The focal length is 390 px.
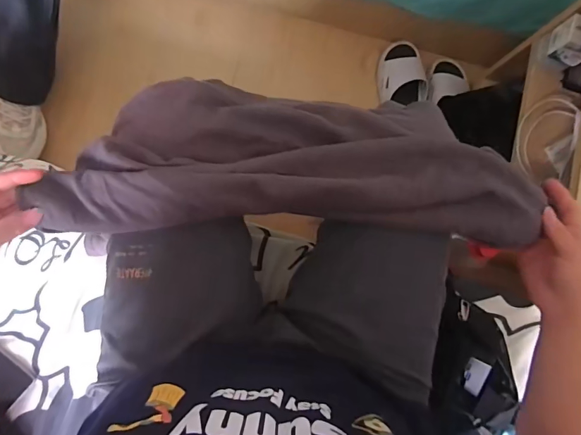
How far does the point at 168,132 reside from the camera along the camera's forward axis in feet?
1.342

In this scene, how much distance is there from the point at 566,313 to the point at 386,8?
0.840 metres

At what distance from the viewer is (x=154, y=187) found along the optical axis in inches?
14.87

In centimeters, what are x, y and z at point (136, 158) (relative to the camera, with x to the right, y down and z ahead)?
(-15.1, -5.8, 38.4)

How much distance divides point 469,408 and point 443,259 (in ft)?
0.876

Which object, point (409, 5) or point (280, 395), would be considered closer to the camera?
point (280, 395)

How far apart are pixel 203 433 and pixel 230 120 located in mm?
300

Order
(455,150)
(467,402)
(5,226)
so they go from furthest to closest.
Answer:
(467,402) > (455,150) > (5,226)

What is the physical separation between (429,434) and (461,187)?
278 millimetres

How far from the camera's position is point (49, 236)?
57.5 cm

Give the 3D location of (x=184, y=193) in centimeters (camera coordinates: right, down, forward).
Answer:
(-10.4, -2.3, 38.4)

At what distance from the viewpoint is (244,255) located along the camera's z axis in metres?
0.477

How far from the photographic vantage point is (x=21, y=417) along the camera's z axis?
56.5 centimetres

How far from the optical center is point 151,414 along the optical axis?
0.278 metres

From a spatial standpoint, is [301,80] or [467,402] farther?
[301,80]

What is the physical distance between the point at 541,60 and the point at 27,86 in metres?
1.029

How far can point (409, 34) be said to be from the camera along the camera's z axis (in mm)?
1002

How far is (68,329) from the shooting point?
571 millimetres

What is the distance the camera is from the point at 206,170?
37.6 cm

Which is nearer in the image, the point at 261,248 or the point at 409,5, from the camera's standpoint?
the point at 261,248

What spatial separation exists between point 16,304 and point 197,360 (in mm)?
367

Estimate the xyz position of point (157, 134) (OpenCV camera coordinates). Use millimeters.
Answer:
(-137, -86, 405)

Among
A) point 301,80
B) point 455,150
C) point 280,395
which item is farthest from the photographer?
point 301,80
